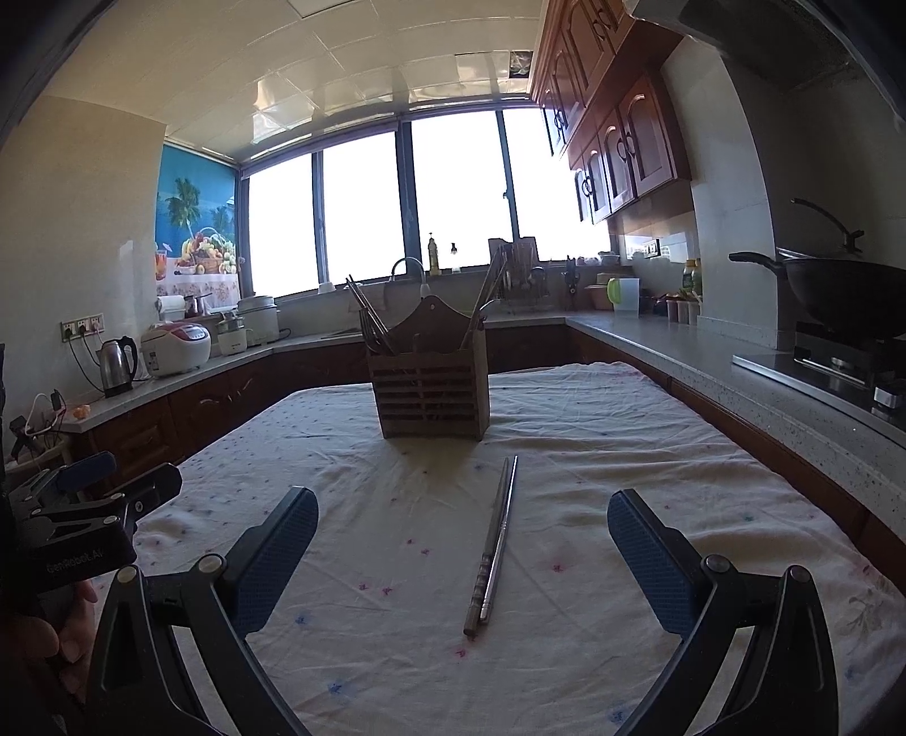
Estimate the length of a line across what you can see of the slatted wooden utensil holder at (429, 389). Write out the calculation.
Physical span: about 19.1 cm
Edge pixels: (424, 298), (431, 436)
Span in the image = sqrt((431 - 424)^2 + (436 - 298)^2) = 138 px
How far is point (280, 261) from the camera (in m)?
2.199
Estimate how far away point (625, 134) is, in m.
0.940
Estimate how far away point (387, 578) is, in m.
0.215
